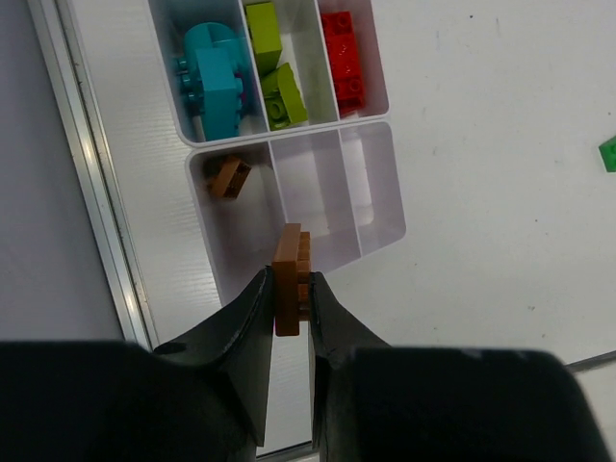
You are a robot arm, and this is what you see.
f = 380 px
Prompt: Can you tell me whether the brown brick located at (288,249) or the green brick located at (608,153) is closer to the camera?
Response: the brown brick

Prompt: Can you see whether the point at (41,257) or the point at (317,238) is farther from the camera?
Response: the point at (317,238)

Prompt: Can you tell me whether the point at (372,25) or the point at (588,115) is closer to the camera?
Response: the point at (372,25)

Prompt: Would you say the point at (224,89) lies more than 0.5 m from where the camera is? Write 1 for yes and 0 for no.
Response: 0

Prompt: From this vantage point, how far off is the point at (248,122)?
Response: 0.275 m

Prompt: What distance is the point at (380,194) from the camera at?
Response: 0.334 m

